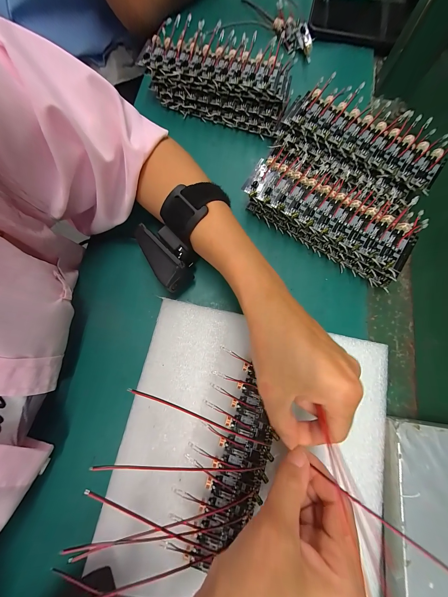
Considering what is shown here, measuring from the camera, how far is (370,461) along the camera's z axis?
0.180 metres

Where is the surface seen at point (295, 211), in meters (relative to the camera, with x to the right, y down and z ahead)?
(0.070, -0.086, 0.212)

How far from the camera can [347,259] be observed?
22.2cm

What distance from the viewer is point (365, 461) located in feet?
0.590

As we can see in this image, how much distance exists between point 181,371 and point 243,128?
29.8 cm

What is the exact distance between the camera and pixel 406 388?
0.205 metres

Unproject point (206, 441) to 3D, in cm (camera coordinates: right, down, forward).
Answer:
(-1.5, 12.2, 18.5)

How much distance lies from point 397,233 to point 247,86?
22.6 cm

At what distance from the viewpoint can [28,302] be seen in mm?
160

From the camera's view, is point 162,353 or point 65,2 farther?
point 65,2

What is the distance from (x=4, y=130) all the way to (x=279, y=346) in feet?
0.678

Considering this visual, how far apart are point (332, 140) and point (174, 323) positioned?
0.259 meters

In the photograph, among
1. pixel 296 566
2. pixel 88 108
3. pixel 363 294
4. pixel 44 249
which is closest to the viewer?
pixel 296 566

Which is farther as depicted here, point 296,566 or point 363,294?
point 363,294

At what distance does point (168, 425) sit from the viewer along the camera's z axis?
0.621 ft

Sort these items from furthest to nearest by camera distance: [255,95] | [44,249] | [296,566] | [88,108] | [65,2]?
1. [65,2]
2. [255,95]
3. [44,249]
4. [88,108]
5. [296,566]

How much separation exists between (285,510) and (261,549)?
0.81 inches

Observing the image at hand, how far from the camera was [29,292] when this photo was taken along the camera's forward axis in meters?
0.161

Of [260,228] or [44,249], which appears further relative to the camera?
[260,228]

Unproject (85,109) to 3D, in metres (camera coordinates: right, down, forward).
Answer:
(-0.100, -0.136, 0.156)

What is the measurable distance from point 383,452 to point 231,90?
15.70 inches

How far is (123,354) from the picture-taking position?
220 mm

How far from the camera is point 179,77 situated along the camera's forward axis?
250mm
